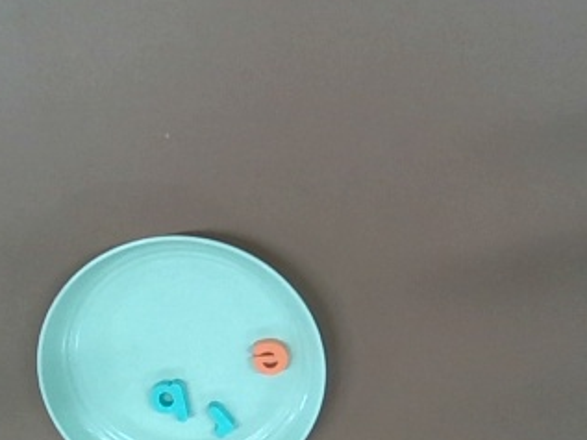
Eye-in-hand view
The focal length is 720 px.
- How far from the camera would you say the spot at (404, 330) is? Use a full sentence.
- The picture puts the spot at (404, 330) at a depth of 50.4 centimetres.
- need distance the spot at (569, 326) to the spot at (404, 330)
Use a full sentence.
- A straight line from the spot at (569, 326) to the spot at (404, 330) would be 11.7 centimetres long.
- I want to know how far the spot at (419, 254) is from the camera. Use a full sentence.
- The estimated depth of the spot at (419, 254) from the camera is 49.0 centimetres.
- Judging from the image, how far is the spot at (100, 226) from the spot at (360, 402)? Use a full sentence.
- The actual distance between the spot at (100, 226) and the spot at (360, 402) is close to 22.3 centimetres.
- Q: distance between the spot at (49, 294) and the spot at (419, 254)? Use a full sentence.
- The distance of the spot at (49, 294) from the spot at (419, 254) is about 25.9 centimetres.
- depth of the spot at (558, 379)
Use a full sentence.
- The camera sees the spot at (558, 379) at a depth of 51.3 centimetres.
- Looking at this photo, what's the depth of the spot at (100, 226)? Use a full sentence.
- The range from the camera to the spot at (100, 226) is 48.8 centimetres.
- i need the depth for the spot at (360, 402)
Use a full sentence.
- The distance from the camera to the spot at (360, 402) is 52.0 centimetres.
